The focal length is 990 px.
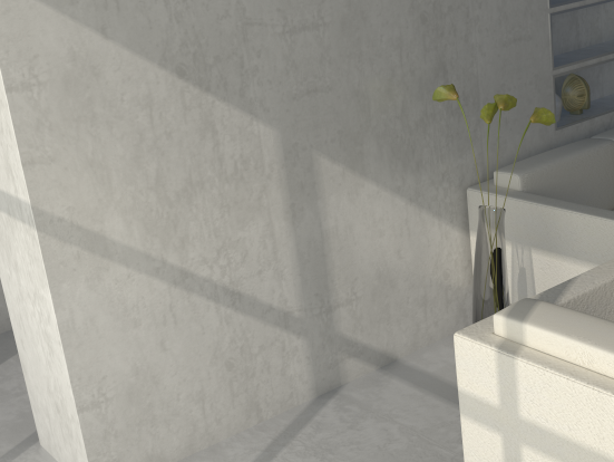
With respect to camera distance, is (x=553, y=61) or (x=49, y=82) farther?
(x=553, y=61)

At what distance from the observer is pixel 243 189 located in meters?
3.25

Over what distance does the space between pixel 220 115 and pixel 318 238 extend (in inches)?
23.5

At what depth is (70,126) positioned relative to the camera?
2.87 meters

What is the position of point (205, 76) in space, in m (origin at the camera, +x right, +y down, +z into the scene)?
(-0.32, -0.48, 3.09)

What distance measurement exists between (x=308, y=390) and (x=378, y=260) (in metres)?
0.54

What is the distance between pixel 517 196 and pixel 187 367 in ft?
4.41

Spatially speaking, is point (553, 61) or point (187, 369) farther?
point (553, 61)

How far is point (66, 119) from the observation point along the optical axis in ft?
9.39

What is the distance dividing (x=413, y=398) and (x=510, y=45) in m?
1.43

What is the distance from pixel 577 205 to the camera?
3.43 metres

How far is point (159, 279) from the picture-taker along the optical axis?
3138mm

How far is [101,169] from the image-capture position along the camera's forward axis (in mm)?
2953

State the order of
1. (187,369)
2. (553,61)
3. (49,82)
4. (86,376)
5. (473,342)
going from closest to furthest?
(473,342) → (49,82) → (86,376) → (187,369) → (553,61)

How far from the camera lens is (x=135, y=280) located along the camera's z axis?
10.1 ft

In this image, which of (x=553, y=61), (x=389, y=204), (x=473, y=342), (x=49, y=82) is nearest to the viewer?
(x=473, y=342)

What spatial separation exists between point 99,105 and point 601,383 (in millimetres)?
1613

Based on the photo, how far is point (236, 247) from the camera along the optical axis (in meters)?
3.28

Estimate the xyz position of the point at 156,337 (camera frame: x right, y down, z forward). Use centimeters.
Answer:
(-48, 34, 317)

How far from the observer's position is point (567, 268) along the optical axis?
11.4 feet

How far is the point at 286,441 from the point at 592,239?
1.24 metres

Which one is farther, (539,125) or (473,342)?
(539,125)

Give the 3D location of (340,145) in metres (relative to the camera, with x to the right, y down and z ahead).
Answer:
(0.12, -0.30, 3.45)
